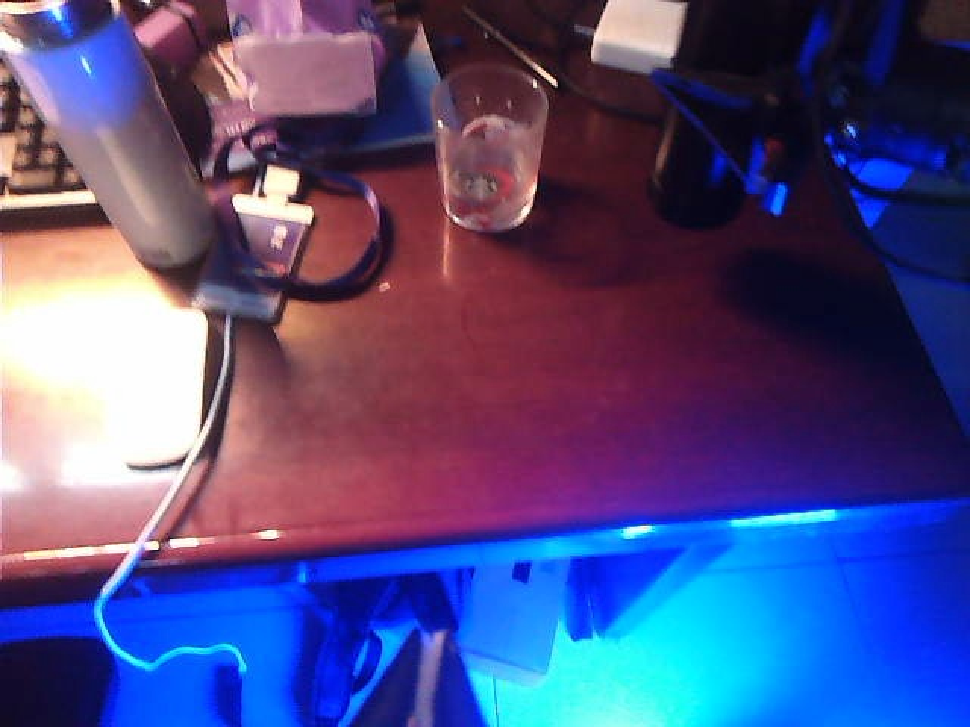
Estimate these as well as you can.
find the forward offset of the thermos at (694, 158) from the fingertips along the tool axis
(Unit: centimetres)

Approximately 36 cm

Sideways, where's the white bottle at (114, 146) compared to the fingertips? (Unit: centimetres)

22 cm to the left

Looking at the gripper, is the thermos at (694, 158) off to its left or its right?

Right

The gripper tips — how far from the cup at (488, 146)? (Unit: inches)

Approximately 16 in

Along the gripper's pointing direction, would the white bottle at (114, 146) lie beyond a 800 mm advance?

Nope

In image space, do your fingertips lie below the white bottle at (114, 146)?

Yep

